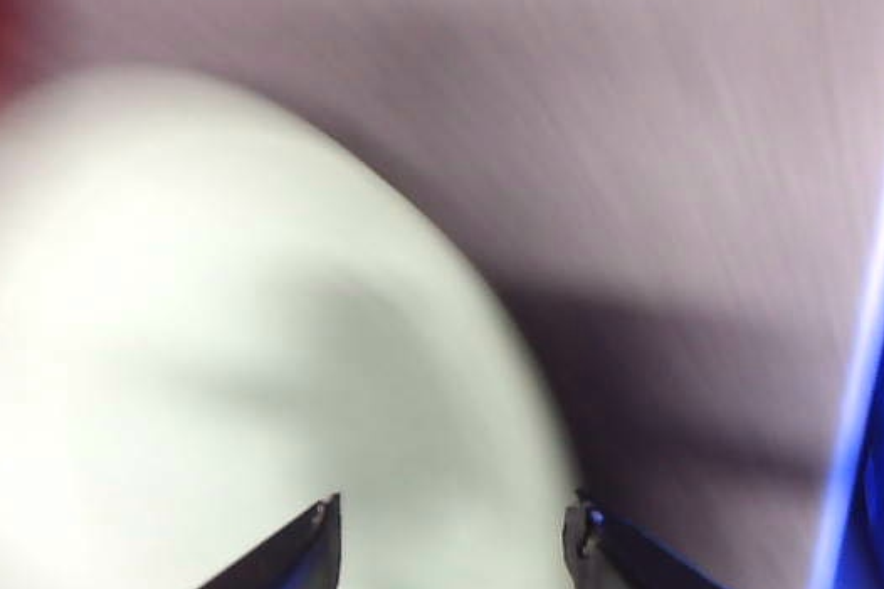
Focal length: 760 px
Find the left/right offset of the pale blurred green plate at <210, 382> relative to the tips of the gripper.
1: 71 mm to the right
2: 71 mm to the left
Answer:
2
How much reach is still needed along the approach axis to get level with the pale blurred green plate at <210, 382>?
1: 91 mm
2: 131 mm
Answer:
1
